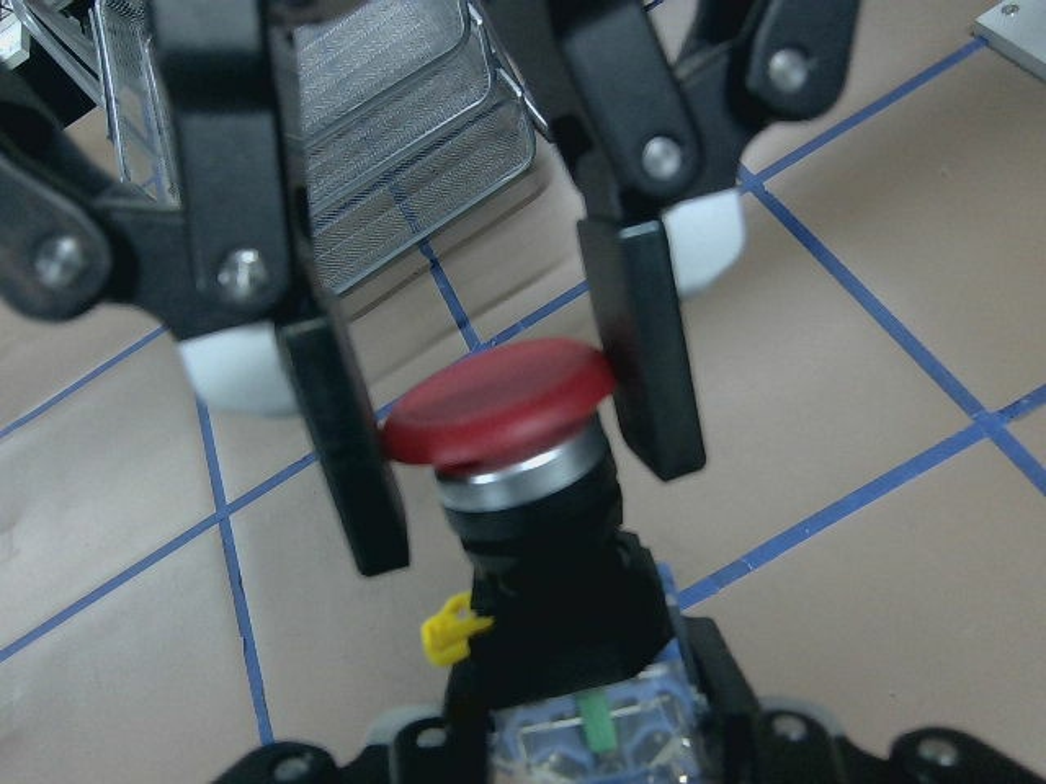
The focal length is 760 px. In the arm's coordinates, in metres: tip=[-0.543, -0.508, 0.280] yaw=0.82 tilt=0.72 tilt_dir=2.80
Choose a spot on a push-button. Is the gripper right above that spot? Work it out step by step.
Push-button: at (497, 400)
Where the gripper would land: (586, 666)
Offset right in the image ≈ 0.008 m (as if seen from straight overhead; perspective puts the point's pixel left of the landing spot)
Offset up in the image ≈ 0.025 m
Image right, in the arm's axes = (cos(yaw), sin(yaw)) = (cos(0.82), sin(0.82)) = (0.682, 0.731)
Image up, in the arm's axes = (-sin(yaw), cos(yaw)) = (-0.731, 0.682)
Move = offset right · image right + offset up · image up = 0.008 · (0.682, 0.731) + 0.025 · (-0.731, 0.682) = (-0.013, 0.023) m
New position = tip + move = (-0.543, -0.508) + (-0.013, 0.023) = (-0.556, -0.485) m
Length of the move = √((-0.013)² + 0.023²) = 0.026 m
Lined up (within 0.02 m)? 0.026 ≥ 0.02, so no
